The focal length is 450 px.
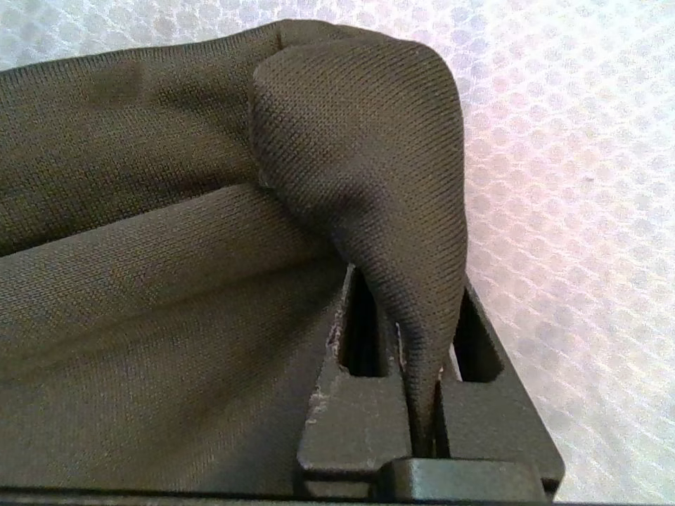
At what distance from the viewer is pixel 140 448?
0.12 metres

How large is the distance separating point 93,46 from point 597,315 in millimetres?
185

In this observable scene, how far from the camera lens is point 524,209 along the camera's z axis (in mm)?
145

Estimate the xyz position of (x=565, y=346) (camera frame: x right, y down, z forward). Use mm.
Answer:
(72, 29, 138)

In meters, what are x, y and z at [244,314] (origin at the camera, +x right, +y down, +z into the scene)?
(-0.026, 0.018, 0.131)

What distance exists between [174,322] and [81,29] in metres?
0.10

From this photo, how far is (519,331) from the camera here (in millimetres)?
138

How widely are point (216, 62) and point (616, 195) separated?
132 mm

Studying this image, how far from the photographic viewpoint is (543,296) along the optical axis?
0.461ft

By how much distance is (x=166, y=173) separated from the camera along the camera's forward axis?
0.418 ft

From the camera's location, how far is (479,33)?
0.493 ft

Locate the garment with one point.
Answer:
[86,281]

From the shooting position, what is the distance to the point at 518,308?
0.14m

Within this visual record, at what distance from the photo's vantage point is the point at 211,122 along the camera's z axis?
0.13 meters

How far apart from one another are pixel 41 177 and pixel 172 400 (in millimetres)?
69
